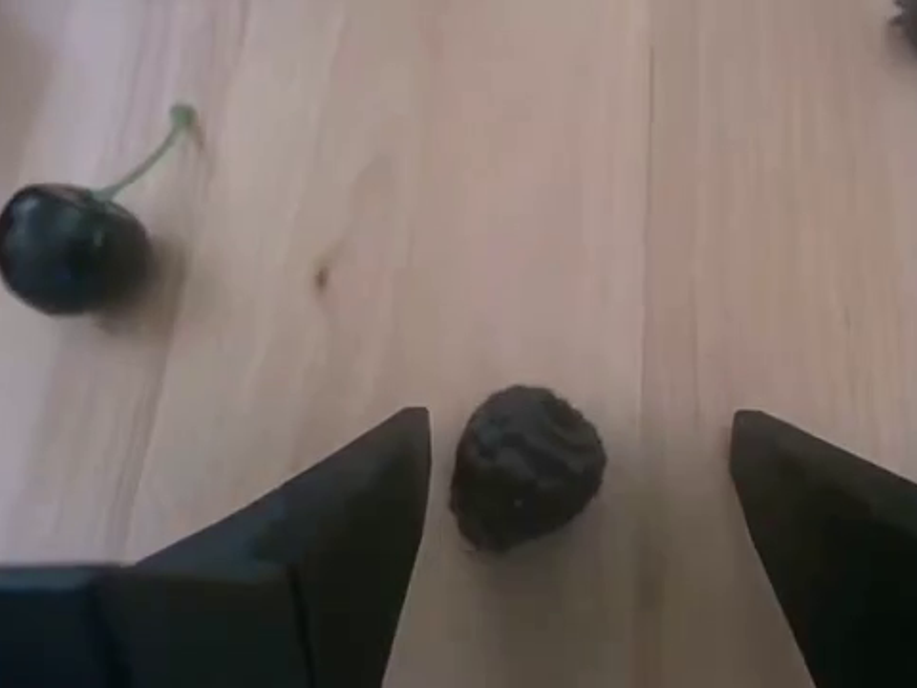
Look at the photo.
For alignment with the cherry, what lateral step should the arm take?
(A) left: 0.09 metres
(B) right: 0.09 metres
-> A
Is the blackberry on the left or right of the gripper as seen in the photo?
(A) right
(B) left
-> B
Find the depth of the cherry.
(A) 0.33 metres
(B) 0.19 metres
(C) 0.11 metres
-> C
